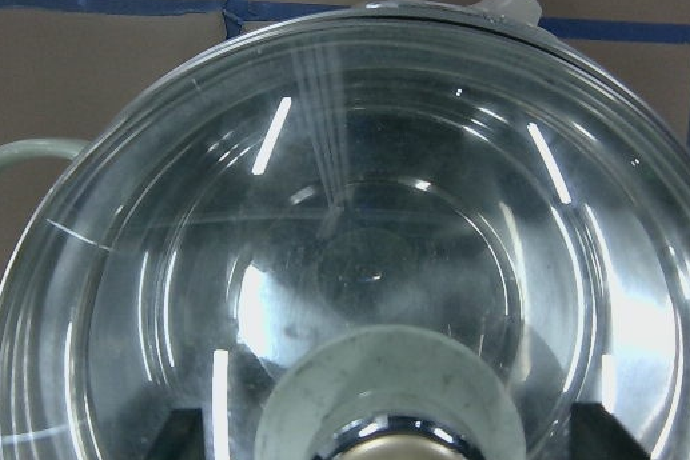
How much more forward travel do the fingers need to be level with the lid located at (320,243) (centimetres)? 13.2 centimetres
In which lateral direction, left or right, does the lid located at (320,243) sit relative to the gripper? Left
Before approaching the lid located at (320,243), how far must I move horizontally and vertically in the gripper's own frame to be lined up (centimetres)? 1.9 centimetres left; 2.1 centimetres up
